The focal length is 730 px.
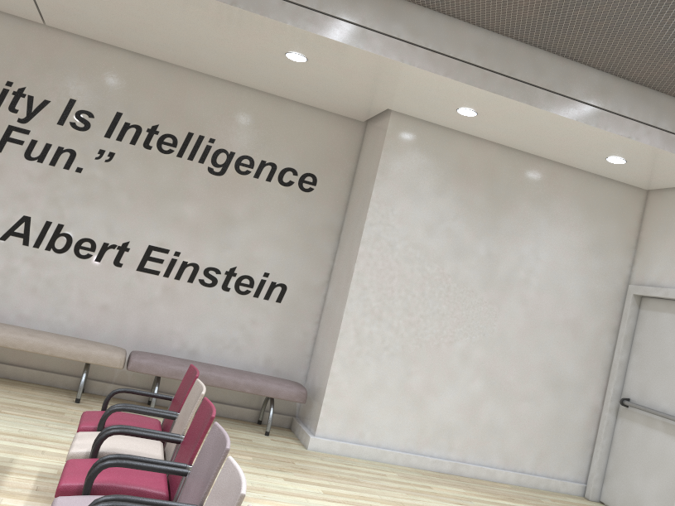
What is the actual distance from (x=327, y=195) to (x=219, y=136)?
135 centimetres

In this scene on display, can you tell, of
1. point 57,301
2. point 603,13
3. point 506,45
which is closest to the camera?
point 603,13

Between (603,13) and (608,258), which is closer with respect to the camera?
(603,13)

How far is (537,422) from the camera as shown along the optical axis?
26.2 feet

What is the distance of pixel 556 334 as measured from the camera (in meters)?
8.03

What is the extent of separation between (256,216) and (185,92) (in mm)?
1508

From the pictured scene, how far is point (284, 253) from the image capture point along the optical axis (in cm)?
810

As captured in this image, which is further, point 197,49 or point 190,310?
point 190,310

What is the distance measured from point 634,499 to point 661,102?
3.99m

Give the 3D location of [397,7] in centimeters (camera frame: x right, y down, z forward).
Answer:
(49, -198, 588)

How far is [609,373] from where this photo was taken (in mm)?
8212

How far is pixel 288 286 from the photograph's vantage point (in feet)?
26.6

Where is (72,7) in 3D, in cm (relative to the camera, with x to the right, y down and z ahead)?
(-236, -219, 658)

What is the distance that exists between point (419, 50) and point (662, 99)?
2369mm

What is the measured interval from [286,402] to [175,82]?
144 inches

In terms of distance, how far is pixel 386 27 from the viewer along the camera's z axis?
19.2ft

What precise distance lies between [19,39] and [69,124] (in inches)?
37.5

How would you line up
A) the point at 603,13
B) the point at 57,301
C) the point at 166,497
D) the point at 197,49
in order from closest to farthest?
the point at 166,497
the point at 603,13
the point at 197,49
the point at 57,301

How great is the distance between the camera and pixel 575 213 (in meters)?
8.07

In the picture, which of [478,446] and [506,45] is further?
[478,446]

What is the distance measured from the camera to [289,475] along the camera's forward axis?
243 inches

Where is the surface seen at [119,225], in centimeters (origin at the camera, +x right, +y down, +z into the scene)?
(-225, -28, 765)

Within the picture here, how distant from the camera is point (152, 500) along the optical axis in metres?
2.87
